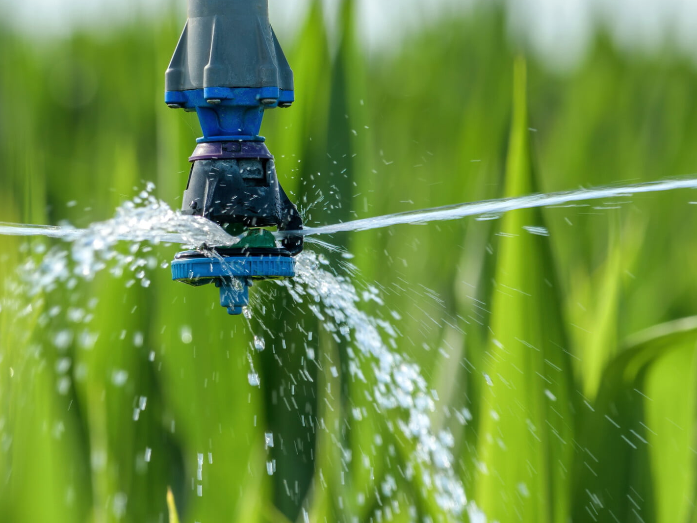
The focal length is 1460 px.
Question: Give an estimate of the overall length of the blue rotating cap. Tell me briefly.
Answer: Estimated 55 mm.

